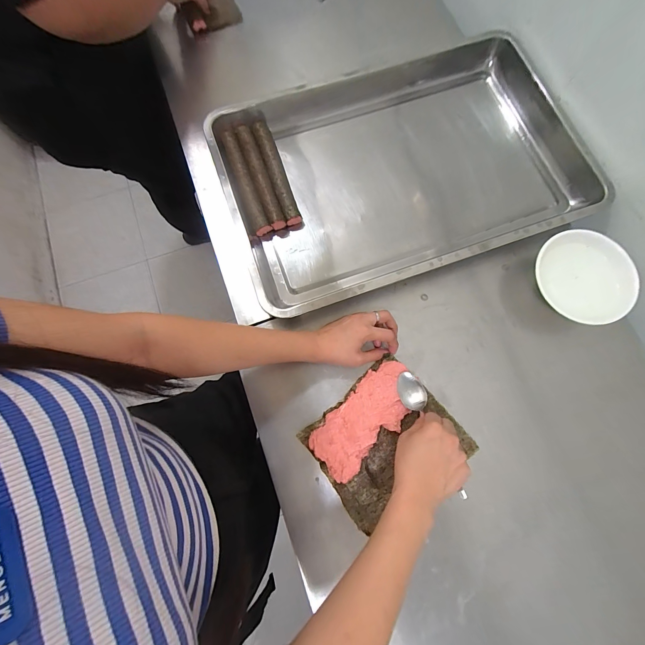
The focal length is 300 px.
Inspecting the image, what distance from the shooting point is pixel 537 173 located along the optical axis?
1.794 feet

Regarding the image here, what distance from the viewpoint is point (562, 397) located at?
0.47 metres

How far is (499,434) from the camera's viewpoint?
1.490ft

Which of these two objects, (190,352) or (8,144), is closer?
(190,352)

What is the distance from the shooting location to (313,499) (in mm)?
428

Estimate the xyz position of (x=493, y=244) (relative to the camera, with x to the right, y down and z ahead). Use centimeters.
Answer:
(26.0, -11.9, 46.0)

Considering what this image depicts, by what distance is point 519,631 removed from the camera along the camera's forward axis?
386mm

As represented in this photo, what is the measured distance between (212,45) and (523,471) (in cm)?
98.4

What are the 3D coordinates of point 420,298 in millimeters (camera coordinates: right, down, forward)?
(160, -39, 490)

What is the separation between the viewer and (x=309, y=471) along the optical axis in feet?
1.42

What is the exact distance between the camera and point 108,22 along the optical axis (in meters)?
0.44

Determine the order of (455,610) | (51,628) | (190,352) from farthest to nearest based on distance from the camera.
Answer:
(455,610) > (190,352) > (51,628)

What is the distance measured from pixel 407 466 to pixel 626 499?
0.36m

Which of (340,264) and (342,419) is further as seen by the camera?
(340,264)

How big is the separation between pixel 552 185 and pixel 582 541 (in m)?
0.56

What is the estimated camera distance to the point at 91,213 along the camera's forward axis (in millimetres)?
1454

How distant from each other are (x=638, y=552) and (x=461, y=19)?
981 mm

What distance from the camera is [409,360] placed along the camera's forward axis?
0.47 meters

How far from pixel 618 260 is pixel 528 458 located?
32.0cm

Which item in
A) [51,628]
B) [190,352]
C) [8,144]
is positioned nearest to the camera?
[51,628]

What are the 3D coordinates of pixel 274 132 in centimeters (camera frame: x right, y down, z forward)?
(-8.8, -35.0, 55.6)

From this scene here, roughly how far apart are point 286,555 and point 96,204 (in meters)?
1.70

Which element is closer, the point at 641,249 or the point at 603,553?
the point at 603,553
